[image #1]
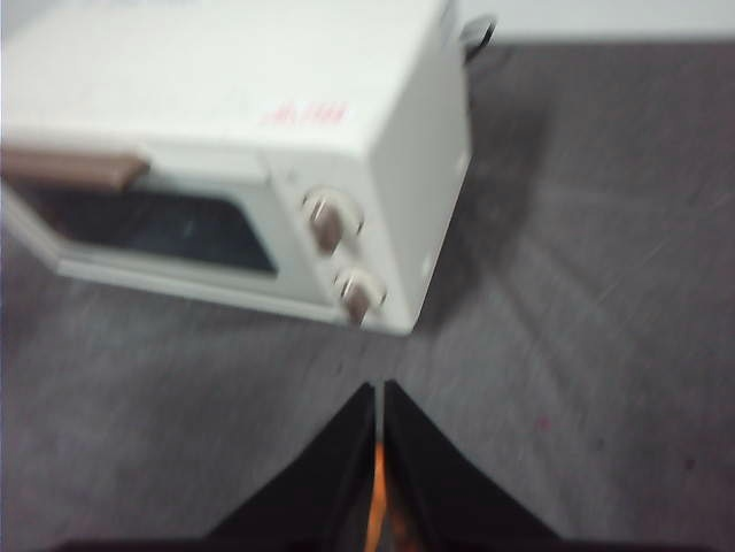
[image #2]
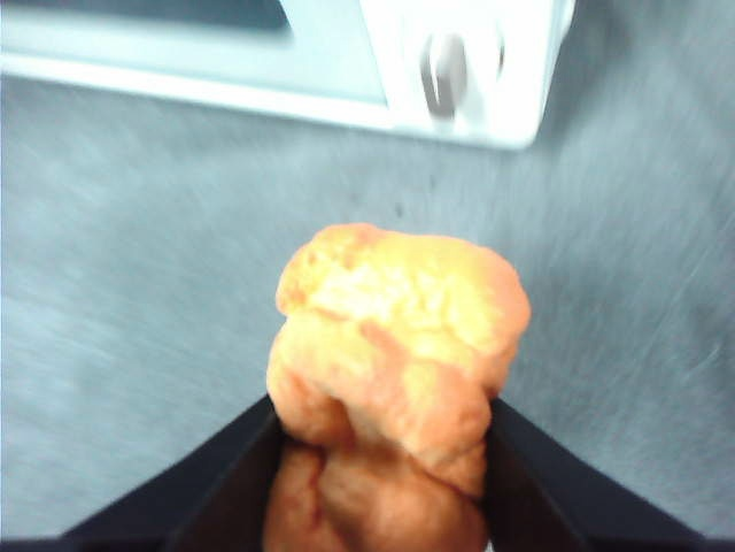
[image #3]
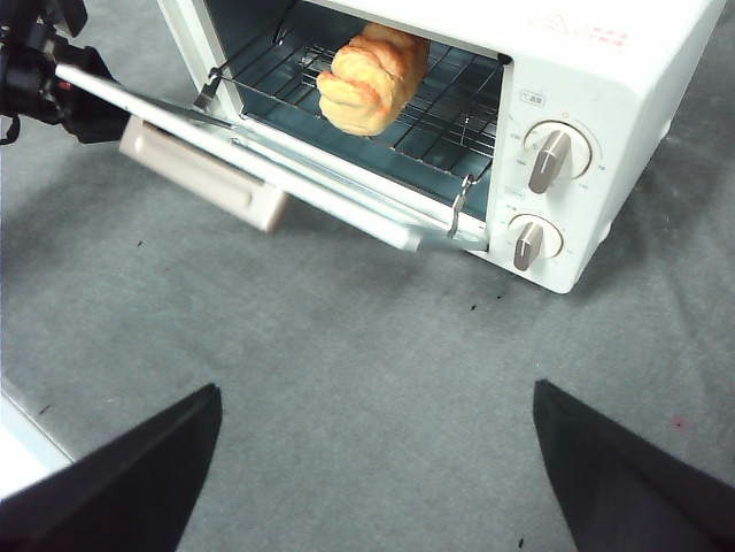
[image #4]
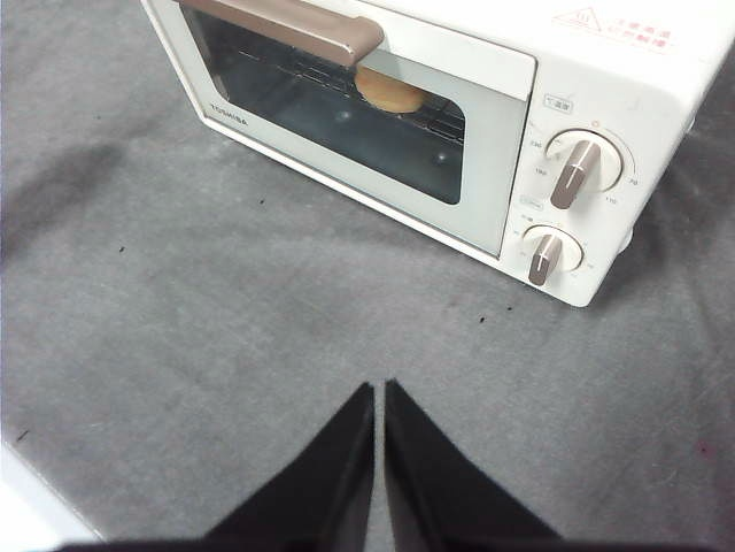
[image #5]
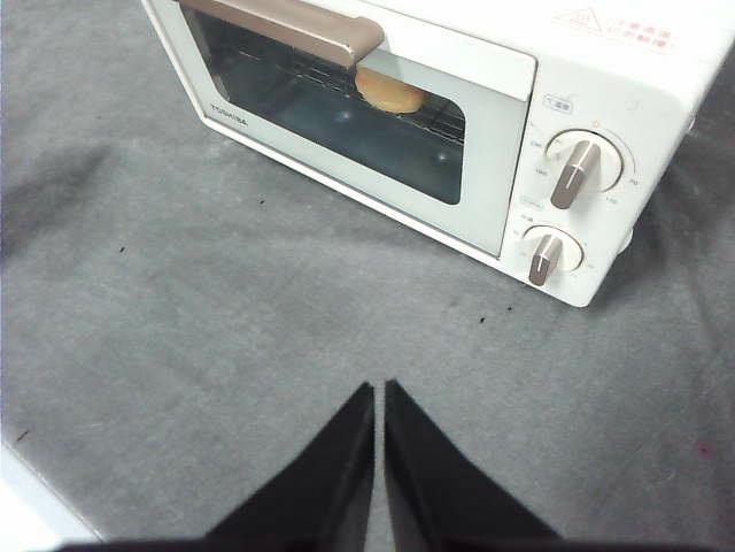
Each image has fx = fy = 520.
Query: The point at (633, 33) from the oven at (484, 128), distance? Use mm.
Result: 82
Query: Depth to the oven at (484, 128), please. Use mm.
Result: 275
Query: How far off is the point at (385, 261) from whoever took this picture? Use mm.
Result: 412
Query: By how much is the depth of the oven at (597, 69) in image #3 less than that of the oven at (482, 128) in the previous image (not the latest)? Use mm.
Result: 39
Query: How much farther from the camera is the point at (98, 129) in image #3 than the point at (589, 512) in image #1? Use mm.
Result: 131
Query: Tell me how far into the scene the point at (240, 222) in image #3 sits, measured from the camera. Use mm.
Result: 476
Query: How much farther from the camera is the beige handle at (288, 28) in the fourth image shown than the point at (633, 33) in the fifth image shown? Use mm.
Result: 53
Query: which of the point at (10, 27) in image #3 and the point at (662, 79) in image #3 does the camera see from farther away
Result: point at (10, 27) in image #3
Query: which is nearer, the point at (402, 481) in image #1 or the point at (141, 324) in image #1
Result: point at (402, 481) in image #1
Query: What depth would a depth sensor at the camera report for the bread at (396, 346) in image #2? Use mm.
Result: 91
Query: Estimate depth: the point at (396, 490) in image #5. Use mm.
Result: 104
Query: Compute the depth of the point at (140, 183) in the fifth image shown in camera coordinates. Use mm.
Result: 477
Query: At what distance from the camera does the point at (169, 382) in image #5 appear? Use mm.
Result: 374
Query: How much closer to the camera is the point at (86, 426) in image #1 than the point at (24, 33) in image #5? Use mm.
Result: 204
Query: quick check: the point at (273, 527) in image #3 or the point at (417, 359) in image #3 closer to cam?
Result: point at (273, 527) in image #3
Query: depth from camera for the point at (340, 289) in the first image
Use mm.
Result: 360
